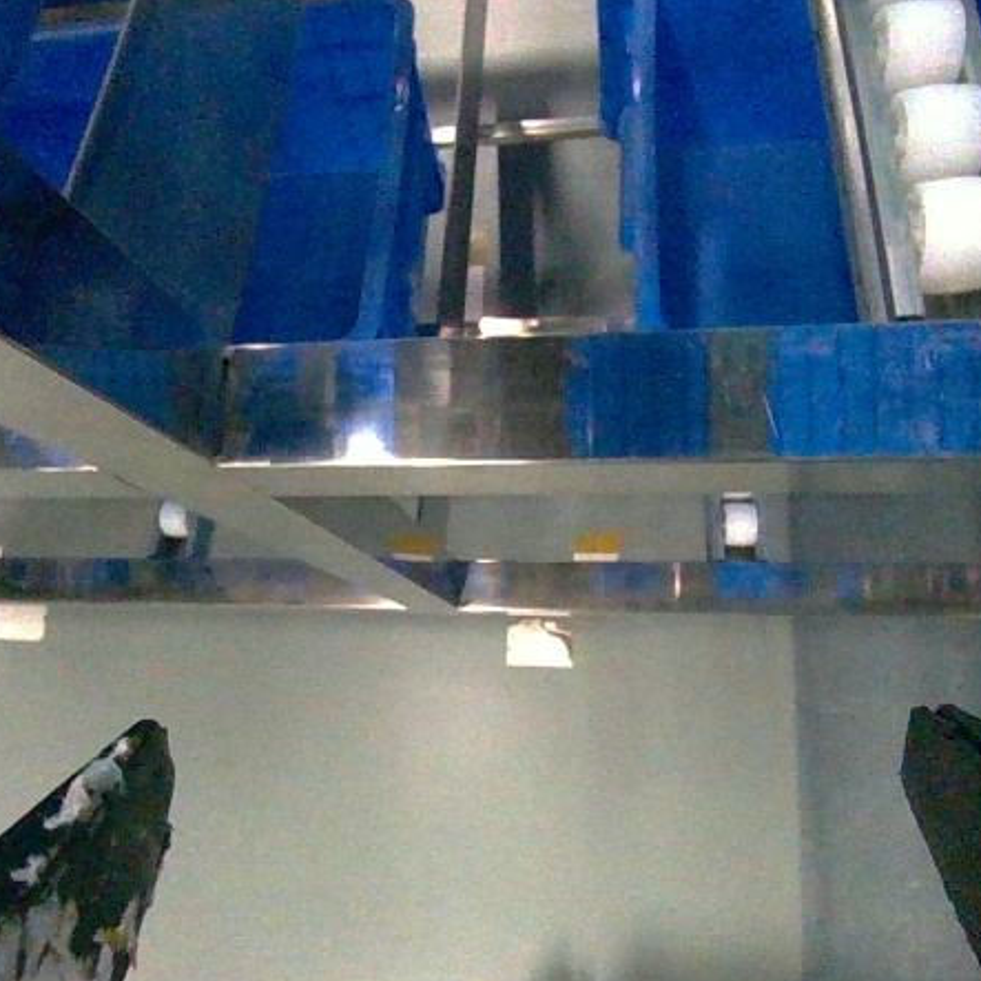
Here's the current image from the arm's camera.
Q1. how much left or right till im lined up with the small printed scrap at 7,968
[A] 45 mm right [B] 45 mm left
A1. B

